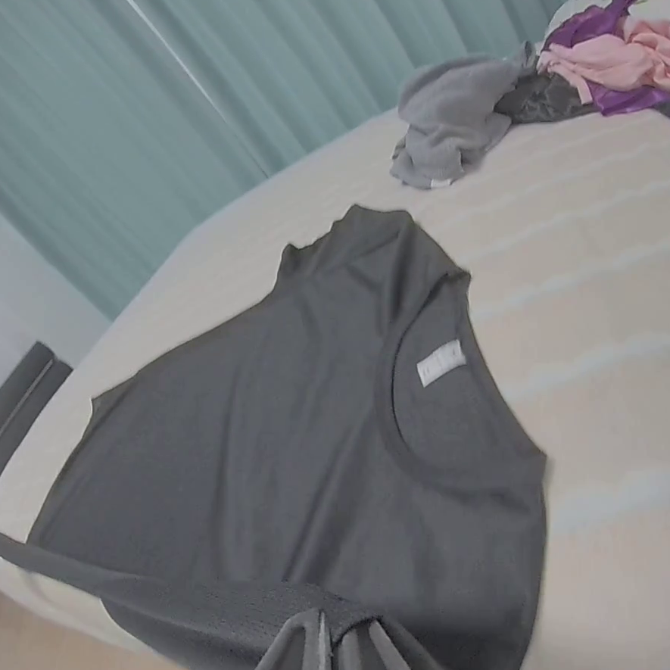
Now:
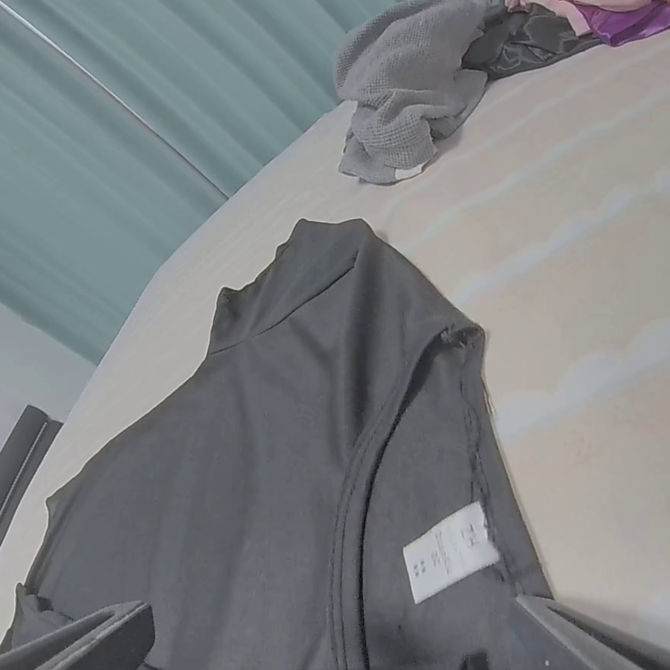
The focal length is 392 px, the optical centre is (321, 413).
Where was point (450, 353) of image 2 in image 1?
[451, 283]
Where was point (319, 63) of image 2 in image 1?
[369, 65]
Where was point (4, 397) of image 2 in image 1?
[15, 329]
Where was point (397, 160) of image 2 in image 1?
[433, 174]
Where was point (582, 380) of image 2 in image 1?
[516, 297]
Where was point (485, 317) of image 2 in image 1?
[472, 269]
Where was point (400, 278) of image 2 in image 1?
[427, 247]
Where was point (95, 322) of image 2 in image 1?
[114, 272]
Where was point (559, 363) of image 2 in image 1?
[506, 291]
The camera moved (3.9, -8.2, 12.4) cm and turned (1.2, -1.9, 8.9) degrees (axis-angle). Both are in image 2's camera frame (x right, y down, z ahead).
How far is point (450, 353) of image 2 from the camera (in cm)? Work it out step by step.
Match in image 1: (451, 283)
Lens distortion: too large to triangulate
Estimated depth ≈ 16.0 cm
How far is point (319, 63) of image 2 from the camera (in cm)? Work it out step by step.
Match in image 1: (369, 65)
Lens distortion: too large to triangulate
Estimated depth ≈ 111.2 cm
